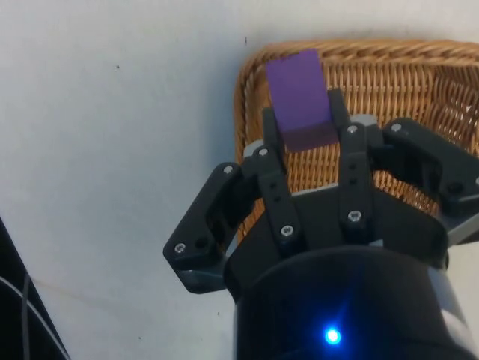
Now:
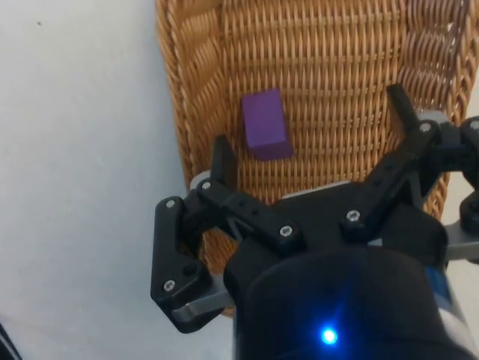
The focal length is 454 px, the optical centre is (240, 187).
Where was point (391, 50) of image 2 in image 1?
[417, 114]
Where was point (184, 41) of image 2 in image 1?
[252, 107]
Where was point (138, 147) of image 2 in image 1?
[189, 170]
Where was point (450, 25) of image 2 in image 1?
[468, 107]
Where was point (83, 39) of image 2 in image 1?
[154, 82]
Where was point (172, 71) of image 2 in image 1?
[240, 130]
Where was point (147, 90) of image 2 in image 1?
[204, 126]
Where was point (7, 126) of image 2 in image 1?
[75, 145]
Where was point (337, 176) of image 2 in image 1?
hidden
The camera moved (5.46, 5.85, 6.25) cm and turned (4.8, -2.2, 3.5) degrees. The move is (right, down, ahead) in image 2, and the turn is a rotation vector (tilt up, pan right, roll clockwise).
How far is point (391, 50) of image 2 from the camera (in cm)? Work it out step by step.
Same point in image 1: (417, 114)
Lens distortion: small
With the camera's turn undone = (417, 114) rotated by (-4.8, 2.2, -3.5) degrees = (432, 141)
Disparity in y = 141 − 50 = 91 px
Pixels from centre = 141 − 187 = -46 px
Depth = (focal length × move down − pixels from centre × move ahead) / disparity = (454 × 5.85 − (-46) × 6.25) / 91 = (2655.9 − (-287.5)) / 91 = 2943.4 / 91 = 32.3 cm
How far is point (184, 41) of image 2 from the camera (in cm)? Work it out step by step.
Same point in image 1: (252, 107)
Lens distortion: small
With the camera's turn undone = (252, 107) rotated by (-4.8, 2.2, -3.5) degrees = (266, 145)
Disparity in y = 145 − 41 = 104 px
Pixels from centre = 145 − 187 = -42 px
Depth = (focal length × move down − pixels from centre × move ahead) / disparity = (454 × 5.85 − (-42) × 6.25) / 104 = (2655.9 − (-262.5)) / 104 = 2918.4 / 104 = 28.1 cm
